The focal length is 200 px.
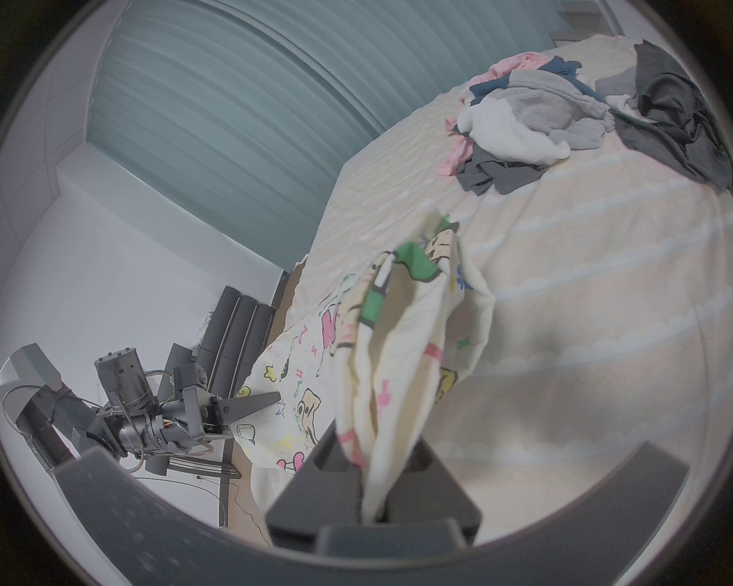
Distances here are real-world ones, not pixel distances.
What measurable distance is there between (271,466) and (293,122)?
153.0 cm

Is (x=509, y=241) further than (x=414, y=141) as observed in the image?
No

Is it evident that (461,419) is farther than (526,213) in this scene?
No

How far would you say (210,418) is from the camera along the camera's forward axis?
145 mm

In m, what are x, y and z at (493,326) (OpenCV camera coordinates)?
(0.129, 0.033, 0.177)

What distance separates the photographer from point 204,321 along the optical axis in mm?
1391

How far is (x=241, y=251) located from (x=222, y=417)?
2.029 meters

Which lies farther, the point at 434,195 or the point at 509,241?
the point at 434,195

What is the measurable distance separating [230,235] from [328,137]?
51.68 inches

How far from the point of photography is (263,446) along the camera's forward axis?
5.84 inches

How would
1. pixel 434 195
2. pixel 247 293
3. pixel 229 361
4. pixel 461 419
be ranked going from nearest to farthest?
pixel 461 419 < pixel 434 195 < pixel 229 361 < pixel 247 293

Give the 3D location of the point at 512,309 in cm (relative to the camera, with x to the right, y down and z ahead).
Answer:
(14.6, 1.6, 16.9)

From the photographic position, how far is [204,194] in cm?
128.0

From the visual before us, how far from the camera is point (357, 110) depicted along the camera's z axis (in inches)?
35.74

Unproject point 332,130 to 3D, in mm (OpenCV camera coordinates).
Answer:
(-212, -1023, 1017)

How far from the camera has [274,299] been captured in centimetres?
192.0

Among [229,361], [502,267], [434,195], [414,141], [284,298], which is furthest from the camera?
[284,298]

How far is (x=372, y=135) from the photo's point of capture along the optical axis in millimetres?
1036

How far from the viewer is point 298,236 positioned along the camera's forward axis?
1.772 meters

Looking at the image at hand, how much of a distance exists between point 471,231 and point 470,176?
10.3 cm

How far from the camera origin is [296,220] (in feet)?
5.339

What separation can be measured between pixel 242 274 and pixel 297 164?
1.148m

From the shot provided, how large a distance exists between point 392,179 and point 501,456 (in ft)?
1.935
